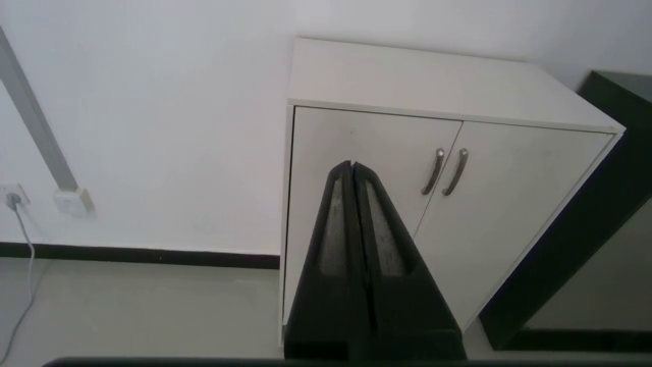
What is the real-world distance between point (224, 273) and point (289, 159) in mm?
660

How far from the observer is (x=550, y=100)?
497mm

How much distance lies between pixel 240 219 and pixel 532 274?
2.379 feet

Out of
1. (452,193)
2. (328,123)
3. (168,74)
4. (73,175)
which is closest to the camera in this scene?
(328,123)

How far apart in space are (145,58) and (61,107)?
8.63 inches

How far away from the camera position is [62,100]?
25.86 inches

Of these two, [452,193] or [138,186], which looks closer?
[452,193]

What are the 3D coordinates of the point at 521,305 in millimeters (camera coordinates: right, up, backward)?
(481, -287, -799)

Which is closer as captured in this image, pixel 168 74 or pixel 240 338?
pixel 168 74

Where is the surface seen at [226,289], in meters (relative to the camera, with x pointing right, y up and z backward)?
(-0.275, -0.291, -0.947)

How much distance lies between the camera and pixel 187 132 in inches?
27.91

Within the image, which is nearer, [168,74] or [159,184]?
[168,74]

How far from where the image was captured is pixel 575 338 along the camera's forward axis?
901mm

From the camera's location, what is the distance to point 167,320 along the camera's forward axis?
870 mm

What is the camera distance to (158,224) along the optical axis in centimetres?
88.3

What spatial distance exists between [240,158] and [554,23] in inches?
26.38

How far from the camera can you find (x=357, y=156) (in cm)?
44.9

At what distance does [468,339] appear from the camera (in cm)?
92.5

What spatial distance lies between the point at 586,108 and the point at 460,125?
22.2cm

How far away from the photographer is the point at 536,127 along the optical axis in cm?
44.4

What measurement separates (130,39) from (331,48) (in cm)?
35.8

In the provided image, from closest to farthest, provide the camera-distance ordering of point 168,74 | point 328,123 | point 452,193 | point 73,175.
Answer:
point 328,123 < point 452,193 < point 168,74 < point 73,175

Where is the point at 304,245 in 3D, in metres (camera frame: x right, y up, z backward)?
(-0.032, -0.098, -0.563)
